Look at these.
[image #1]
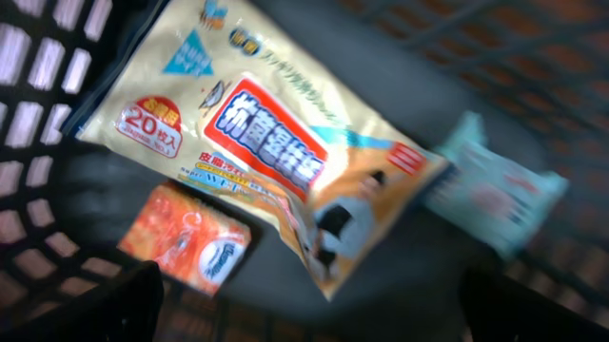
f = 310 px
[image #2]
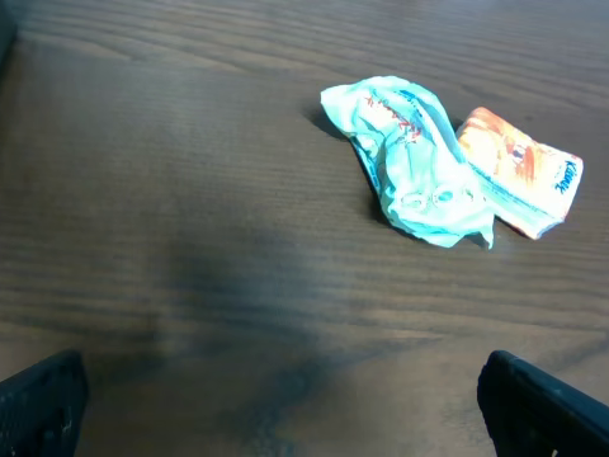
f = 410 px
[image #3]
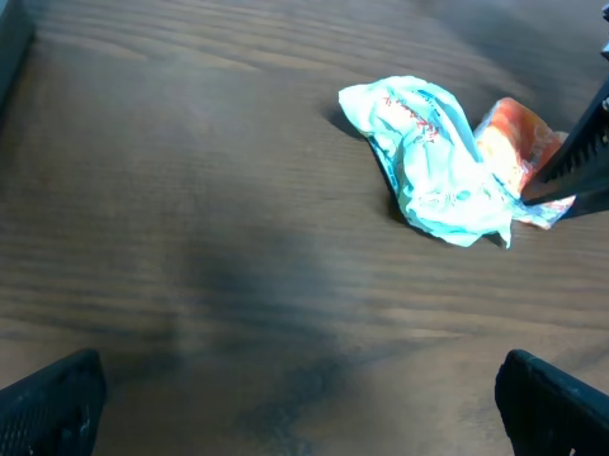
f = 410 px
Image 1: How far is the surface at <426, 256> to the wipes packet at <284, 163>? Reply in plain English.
Measured point to point, the surface at <426, 256> and the wipes packet at <284, 163> are 160 millimetres apart.

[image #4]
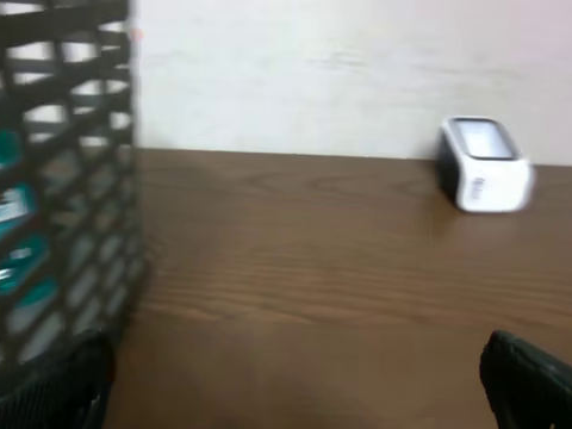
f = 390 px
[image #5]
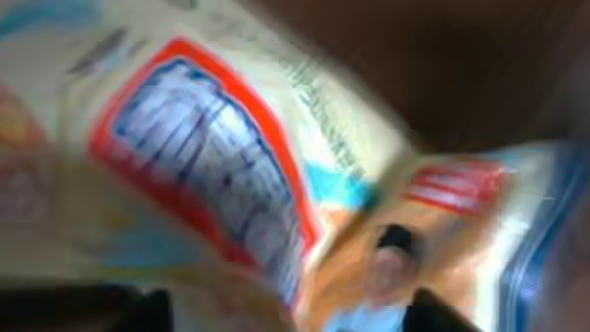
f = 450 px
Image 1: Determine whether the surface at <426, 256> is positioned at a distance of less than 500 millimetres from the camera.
Yes

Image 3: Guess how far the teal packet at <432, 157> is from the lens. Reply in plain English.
From the lens, the teal packet at <432, 157> is about 210 millimetres away.

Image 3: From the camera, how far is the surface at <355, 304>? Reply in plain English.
By my estimate, the surface at <355, 304> is 202 millimetres from the camera.

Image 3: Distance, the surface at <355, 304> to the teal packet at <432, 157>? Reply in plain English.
Going straight from the surface at <355, 304> to the teal packet at <432, 157> covers 84 millimetres.

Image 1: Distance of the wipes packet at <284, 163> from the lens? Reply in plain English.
Along the camera's viewing axis, the wipes packet at <284, 163> is 202 millimetres out.

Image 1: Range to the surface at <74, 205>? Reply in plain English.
The camera is separated from the surface at <74, 205> by 213 millimetres.

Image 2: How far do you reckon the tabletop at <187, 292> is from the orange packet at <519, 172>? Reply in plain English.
The distance of the tabletop at <187, 292> from the orange packet at <519, 172> is about 192 millimetres.

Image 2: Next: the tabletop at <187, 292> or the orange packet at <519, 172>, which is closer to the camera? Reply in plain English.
The tabletop at <187, 292> and the orange packet at <519, 172> differ in depth, and the closer of them is the tabletop.

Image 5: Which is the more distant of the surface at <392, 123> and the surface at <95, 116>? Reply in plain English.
Measured from the camera, the farther of the surface at <392, 123> and the surface at <95, 116> is the surface at <392, 123>.

